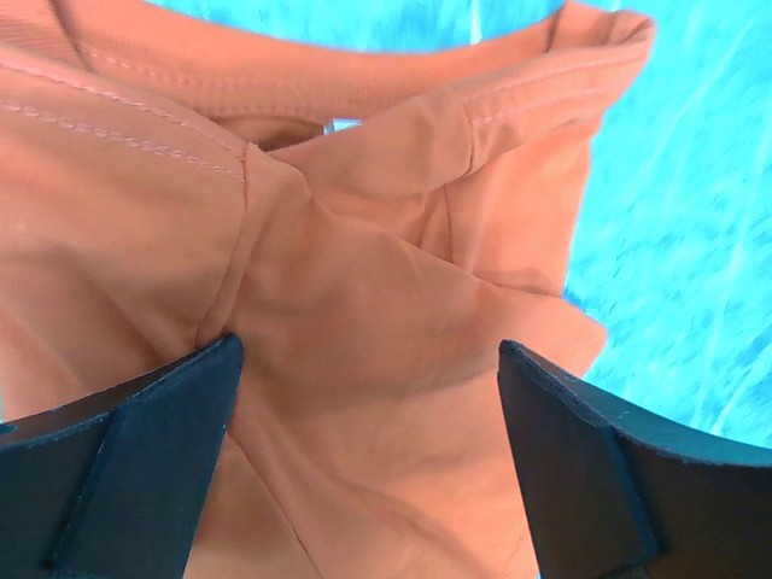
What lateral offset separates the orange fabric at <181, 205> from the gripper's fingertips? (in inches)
Around 1.8 in to the left.
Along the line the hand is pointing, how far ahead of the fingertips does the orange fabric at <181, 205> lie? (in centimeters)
Approx. 1.2 cm.
